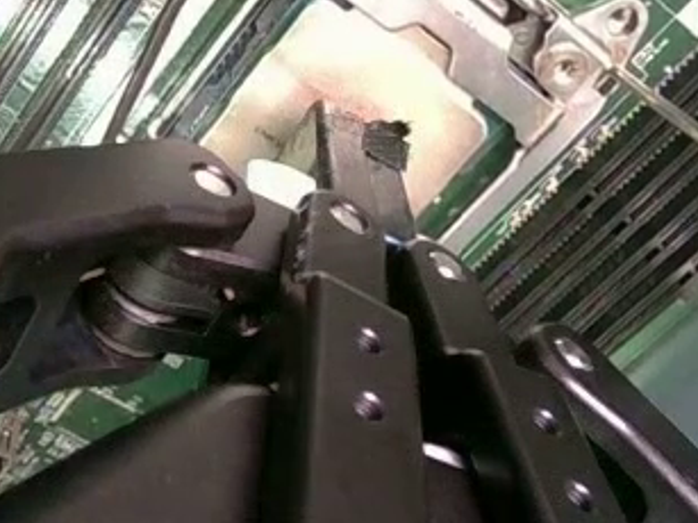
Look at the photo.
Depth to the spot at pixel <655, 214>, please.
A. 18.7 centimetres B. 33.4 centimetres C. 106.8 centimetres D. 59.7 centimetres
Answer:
A
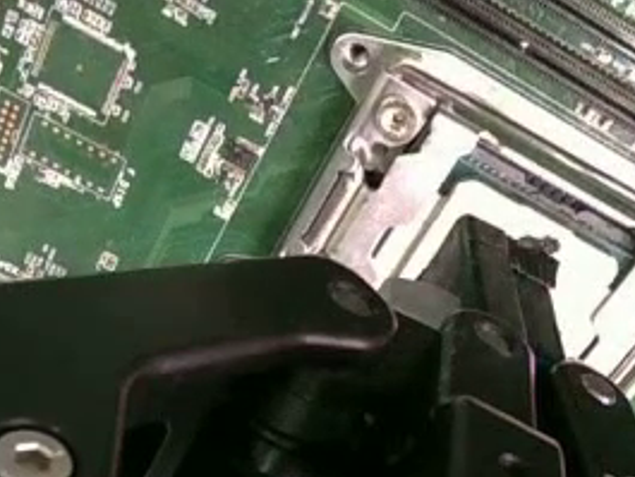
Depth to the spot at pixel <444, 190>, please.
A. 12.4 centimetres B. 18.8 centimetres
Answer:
B
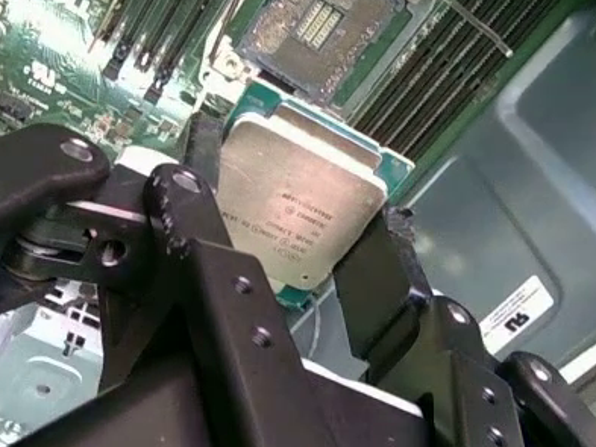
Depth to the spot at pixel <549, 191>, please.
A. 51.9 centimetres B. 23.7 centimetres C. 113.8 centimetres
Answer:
B
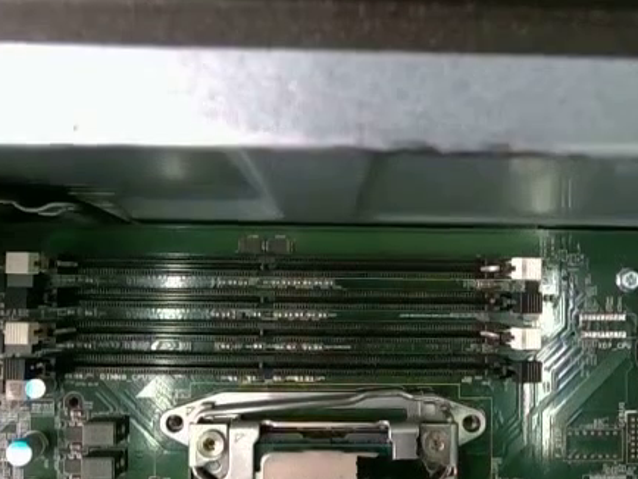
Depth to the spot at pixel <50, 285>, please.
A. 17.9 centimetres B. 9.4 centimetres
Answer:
A
